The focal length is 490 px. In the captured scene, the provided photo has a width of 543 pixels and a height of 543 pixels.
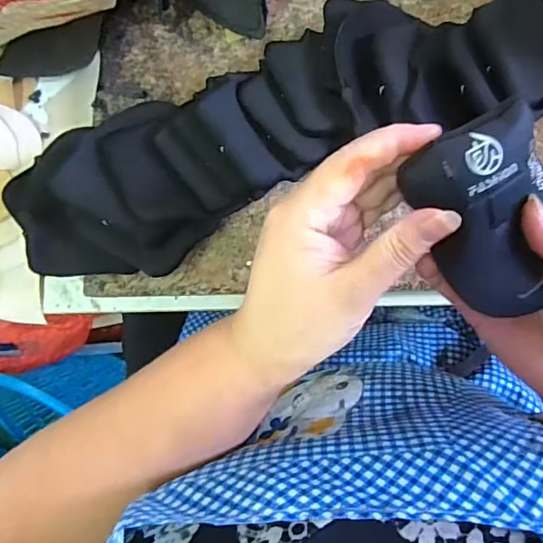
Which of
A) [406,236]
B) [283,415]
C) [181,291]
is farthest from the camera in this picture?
[181,291]

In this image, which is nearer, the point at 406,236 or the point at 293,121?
the point at 406,236

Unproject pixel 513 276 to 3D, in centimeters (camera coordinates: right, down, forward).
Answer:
(12.1, 0.2, 22.4)

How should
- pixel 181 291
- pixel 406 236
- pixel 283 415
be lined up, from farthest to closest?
pixel 181 291 → pixel 283 415 → pixel 406 236

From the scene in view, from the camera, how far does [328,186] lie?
206 mm

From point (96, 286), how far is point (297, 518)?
26.0cm

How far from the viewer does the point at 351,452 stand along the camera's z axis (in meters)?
0.235

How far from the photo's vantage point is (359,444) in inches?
9.42

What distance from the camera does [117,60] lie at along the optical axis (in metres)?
0.411

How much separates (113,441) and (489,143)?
0.758ft

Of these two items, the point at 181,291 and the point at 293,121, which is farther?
the point at 181,291

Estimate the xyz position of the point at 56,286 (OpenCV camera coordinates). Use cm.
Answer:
(-16.7, 0.9, 43.8)

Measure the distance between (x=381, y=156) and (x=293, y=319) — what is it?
80 millimetres

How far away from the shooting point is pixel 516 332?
9.59 inches

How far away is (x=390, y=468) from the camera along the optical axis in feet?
0.720

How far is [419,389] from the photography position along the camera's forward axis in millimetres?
301

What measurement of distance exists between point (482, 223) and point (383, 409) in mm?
131

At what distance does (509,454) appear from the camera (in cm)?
21.5

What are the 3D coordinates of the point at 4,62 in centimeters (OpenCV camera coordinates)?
(-21.3, -17.6, 43.8)

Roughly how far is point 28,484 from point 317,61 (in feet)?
0.999

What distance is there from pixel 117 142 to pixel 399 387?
0.241 metres

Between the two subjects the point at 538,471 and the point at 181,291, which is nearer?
the point at 538,471

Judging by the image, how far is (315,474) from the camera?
223 millimetres
